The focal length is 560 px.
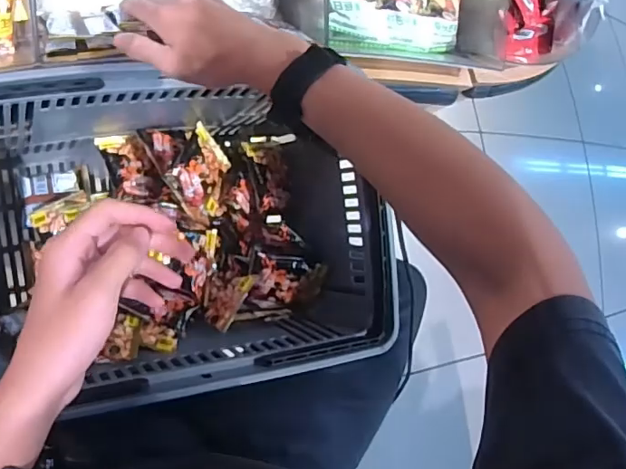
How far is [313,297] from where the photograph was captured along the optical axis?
29.00 inches

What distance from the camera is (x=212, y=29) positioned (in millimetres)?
428

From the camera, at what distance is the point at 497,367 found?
29.8 cm

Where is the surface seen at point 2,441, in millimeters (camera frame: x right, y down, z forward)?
(-183, 126, 282)

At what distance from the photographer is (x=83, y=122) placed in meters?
0.67

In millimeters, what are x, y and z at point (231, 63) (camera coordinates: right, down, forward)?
(-55, -133, 421)

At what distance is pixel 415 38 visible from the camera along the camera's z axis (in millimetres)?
708

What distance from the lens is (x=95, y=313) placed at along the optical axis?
1.011ft

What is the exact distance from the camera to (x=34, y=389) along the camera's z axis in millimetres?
289

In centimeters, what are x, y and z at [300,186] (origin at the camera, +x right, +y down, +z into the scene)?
(-1.5, -6.1, 73.1)

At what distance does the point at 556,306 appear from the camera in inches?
11.18

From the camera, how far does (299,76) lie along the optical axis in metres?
0.40
